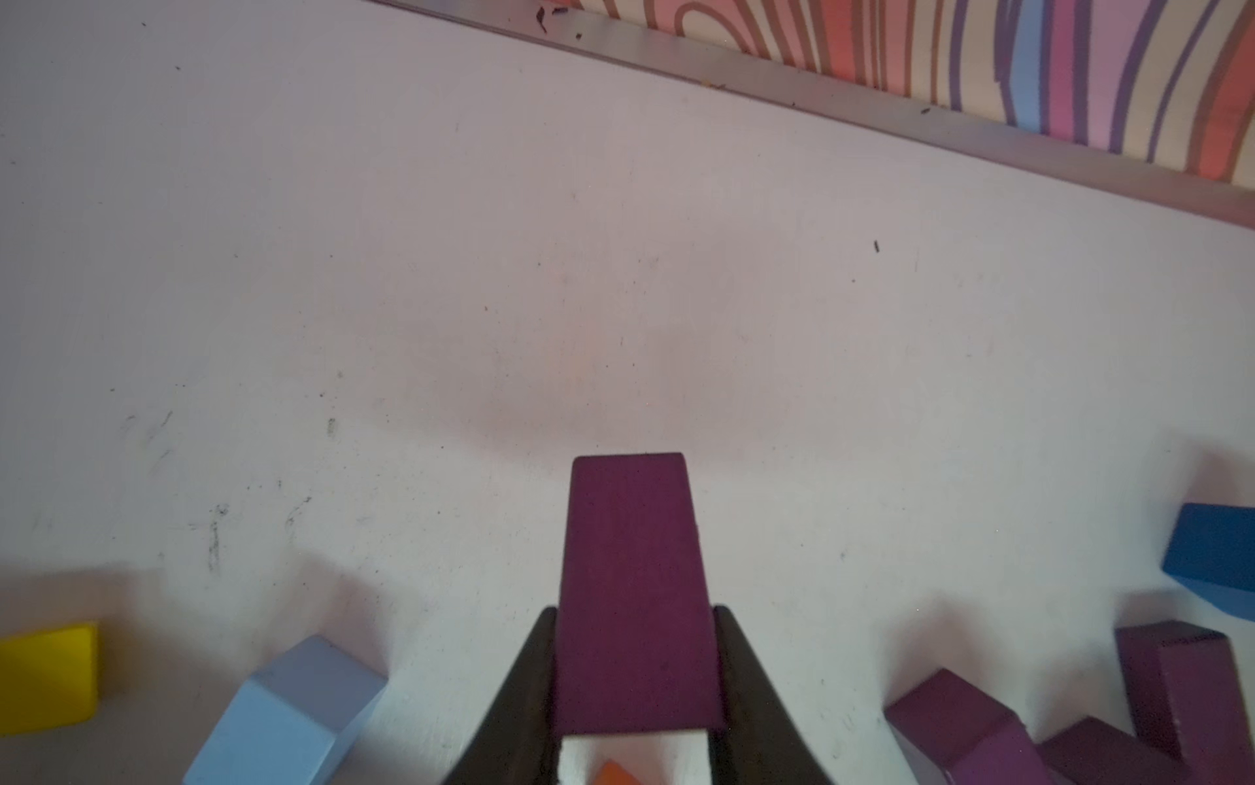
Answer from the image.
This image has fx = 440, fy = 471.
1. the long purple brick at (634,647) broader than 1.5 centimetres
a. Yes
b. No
a.
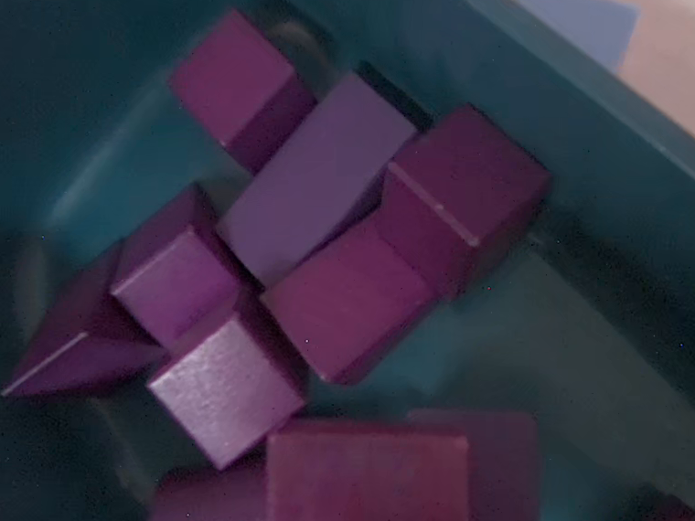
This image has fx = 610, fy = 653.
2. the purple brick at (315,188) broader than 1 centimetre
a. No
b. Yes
b.
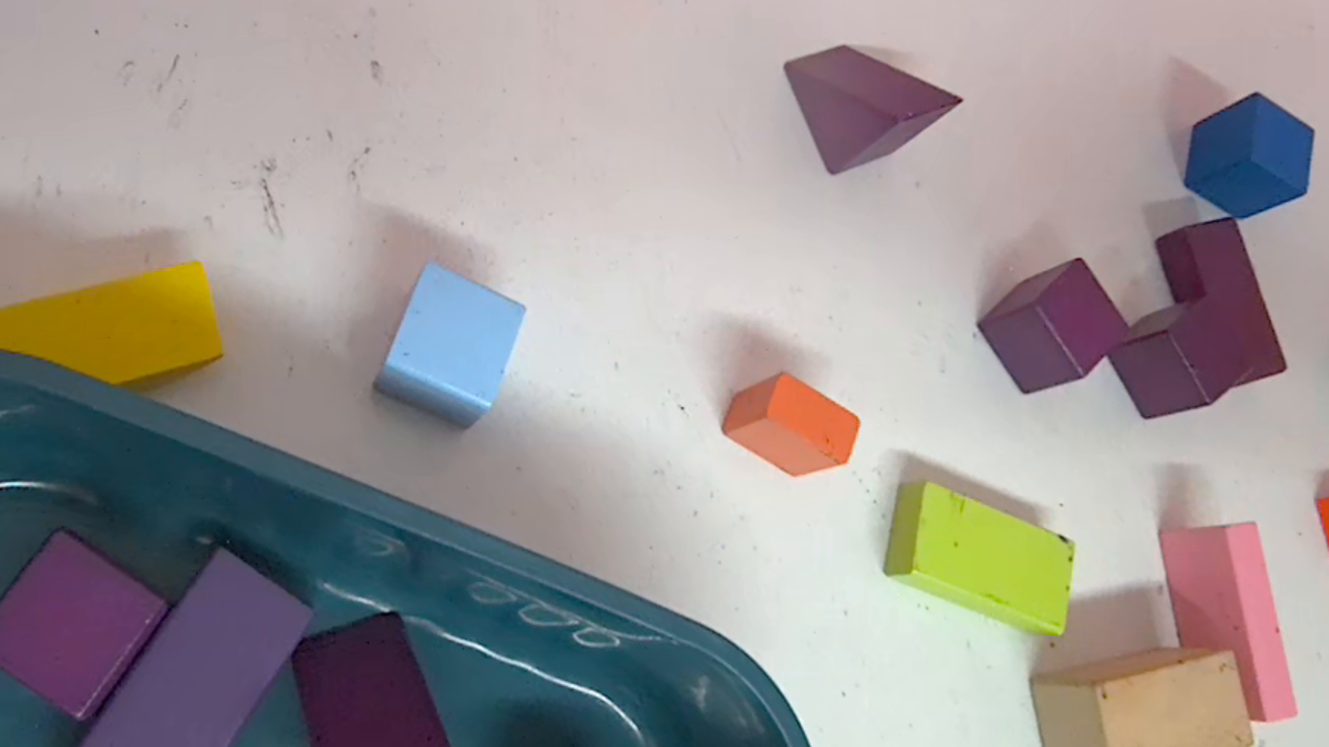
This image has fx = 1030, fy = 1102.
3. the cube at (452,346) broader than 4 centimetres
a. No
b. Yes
a.
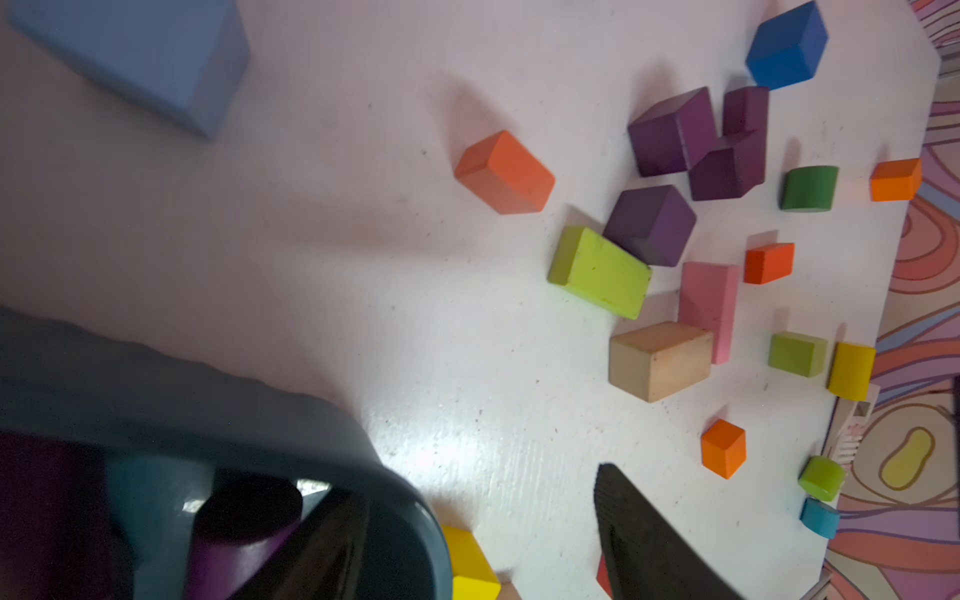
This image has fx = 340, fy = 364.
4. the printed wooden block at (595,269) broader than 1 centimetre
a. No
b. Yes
b.
